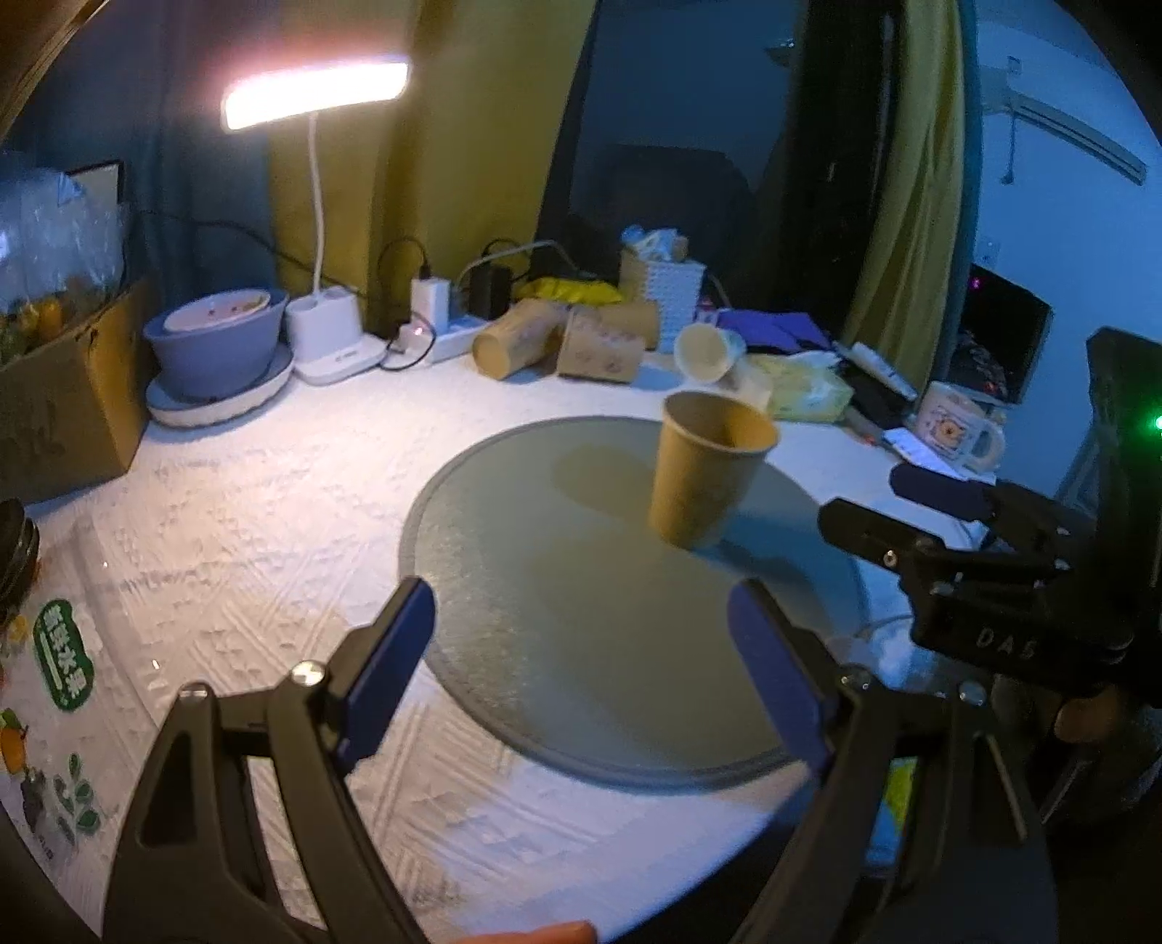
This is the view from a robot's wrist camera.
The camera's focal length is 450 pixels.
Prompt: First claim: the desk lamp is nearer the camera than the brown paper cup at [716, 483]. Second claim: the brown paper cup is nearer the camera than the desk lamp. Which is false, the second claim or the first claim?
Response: The first claim.

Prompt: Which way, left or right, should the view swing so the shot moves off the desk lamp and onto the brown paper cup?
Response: Right.

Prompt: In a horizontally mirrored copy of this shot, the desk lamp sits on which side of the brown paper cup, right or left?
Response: Right.

